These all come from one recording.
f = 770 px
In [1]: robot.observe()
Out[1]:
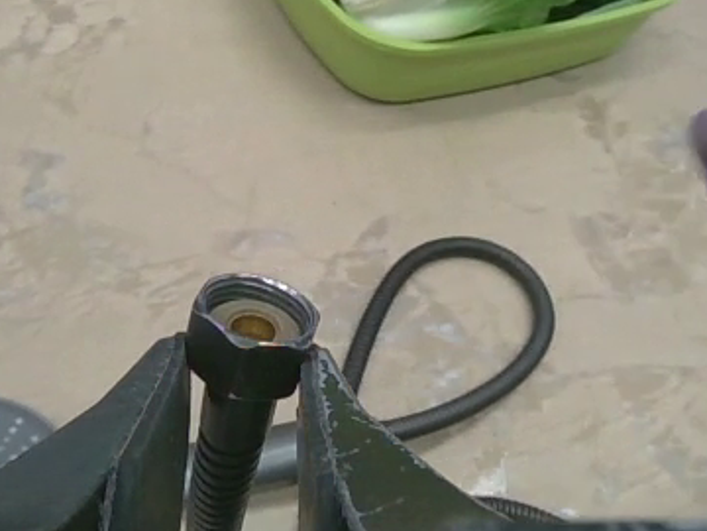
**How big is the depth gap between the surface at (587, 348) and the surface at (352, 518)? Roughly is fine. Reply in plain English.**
My estimate is 0.46 meters.

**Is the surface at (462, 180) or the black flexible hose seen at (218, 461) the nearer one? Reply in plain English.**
Closer: the black flexible hose seen at (218, 461)

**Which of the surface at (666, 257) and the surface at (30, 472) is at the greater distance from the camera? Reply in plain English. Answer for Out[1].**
My answer is the surface at (666, 257).

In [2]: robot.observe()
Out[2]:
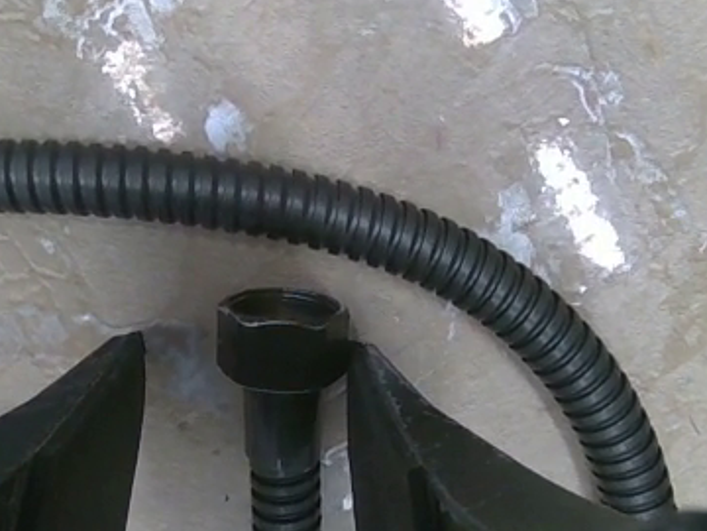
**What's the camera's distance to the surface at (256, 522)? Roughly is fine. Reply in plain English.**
Its depth is about 0.15 meters.

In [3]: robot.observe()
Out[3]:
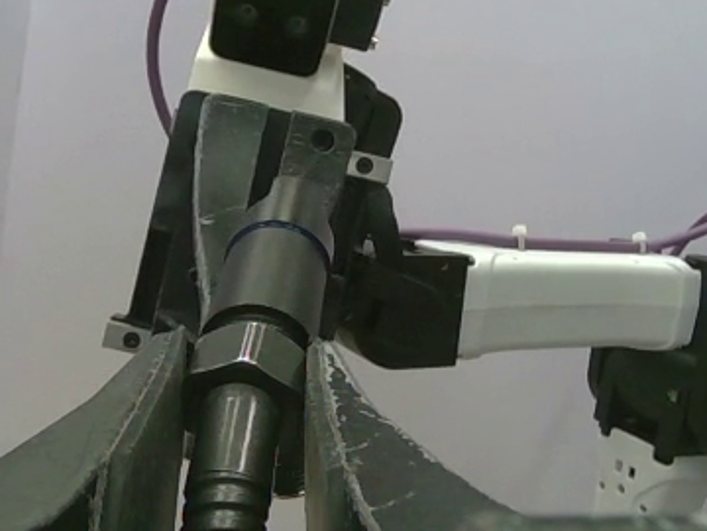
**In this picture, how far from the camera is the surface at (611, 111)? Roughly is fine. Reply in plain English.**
It's roughly 0.80 meters from the lens.

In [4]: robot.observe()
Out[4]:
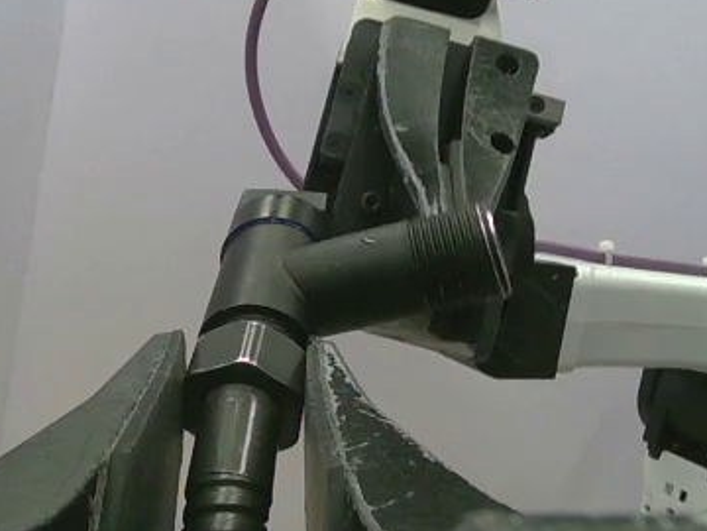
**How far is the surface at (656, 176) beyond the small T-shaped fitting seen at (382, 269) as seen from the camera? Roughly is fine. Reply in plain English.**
Close to 0.63 meters.

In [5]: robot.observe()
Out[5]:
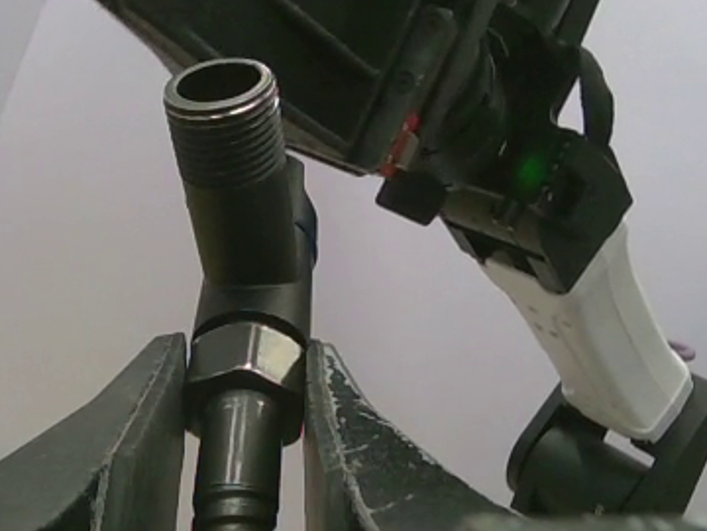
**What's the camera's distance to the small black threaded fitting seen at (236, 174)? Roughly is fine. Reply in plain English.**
I'd say 0.14 meters.

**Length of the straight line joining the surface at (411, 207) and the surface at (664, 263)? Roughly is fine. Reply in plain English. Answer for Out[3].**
Roughly 0.40 meters.

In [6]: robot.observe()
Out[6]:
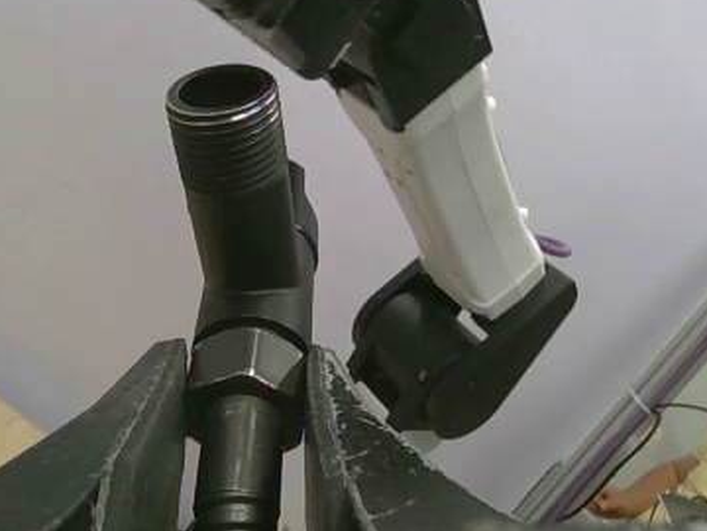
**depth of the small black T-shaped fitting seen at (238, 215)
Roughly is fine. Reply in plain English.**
It's about 0.14 meters away.

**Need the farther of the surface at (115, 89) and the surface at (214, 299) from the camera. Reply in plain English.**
The surface at (115, 89) is more distant.

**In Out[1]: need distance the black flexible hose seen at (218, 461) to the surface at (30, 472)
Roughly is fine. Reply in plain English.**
My estimate is 0.07 meters.

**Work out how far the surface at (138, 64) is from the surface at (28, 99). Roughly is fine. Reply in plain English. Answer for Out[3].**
They're about 0.17 meters apart.

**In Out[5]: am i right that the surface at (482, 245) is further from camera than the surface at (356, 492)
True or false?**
true

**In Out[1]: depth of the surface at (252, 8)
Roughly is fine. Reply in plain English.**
Roughly 0.67 meters from the viewpoint.

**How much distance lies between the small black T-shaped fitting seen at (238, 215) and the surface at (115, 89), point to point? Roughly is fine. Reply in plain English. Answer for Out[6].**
approx 0.73 meters

